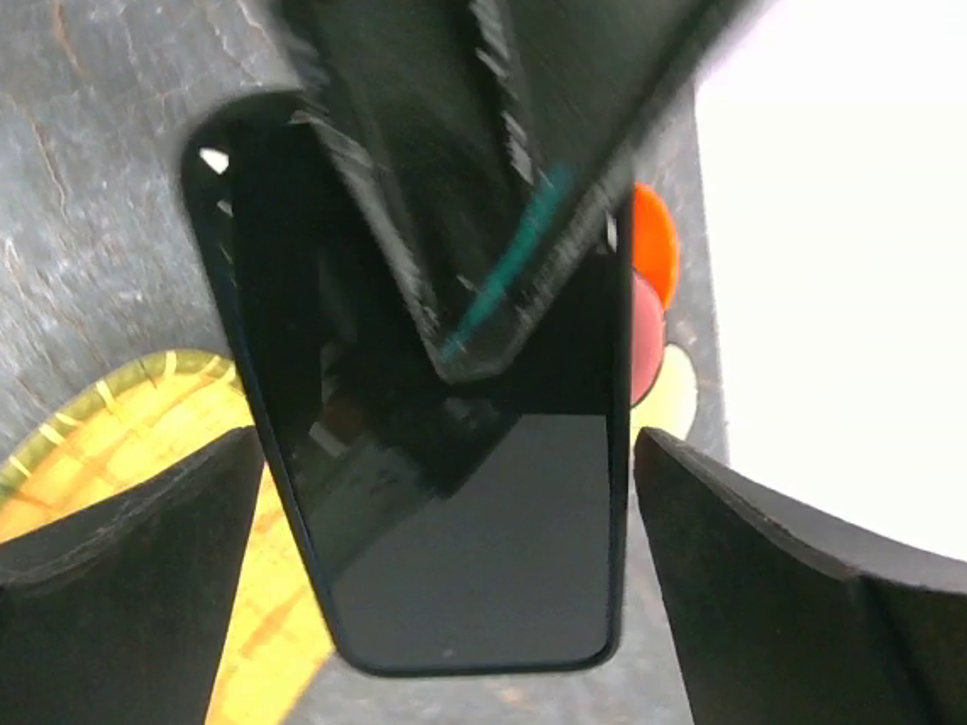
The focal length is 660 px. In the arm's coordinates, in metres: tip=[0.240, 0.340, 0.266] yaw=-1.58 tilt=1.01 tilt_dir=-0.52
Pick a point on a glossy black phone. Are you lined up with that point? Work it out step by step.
Glossy black phone: at (456, 509)
Going straight down, the gripper lands at: (447, 440)
Error right in the image ~ -0.003 m
Error up in the image ~ -0.014 m
Image right, in the arm's axes = (cos(yaw), sin(yaw)) = (cos(-1.58), sin(-1.58)) = (-0.009, -1.000)
Image up, in the arm's axes = (-sin(yaw), cos(yaw)) = (1.000, -0.009)
Move = error right * image right + error up * image up = -0.003 * (-0.009, -1.000) + (-0.014) * (1.000, -0.009) = (-0.014, 0.003) m
Target = tip + move = (0.240, 0.340) + (-0.014, 0.003) = (0.226, 0.343) m
Distance to move = sqrt((-0.014)**2 + 0.003**2) = 0.014 m
Lined up (within 0.02 m)? 0.014 < 0.02, so yes
